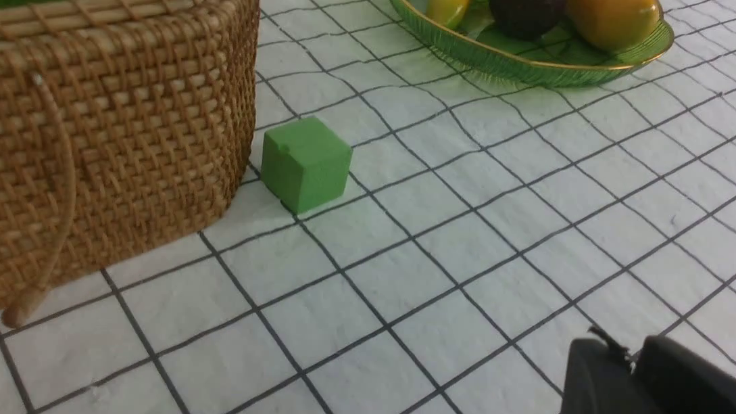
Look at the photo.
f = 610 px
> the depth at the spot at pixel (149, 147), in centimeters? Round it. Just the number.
26
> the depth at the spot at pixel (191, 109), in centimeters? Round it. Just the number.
27
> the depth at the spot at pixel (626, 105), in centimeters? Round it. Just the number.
51
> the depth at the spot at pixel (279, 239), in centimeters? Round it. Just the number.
33
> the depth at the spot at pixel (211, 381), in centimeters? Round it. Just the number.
26
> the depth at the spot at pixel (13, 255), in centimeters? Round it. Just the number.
25
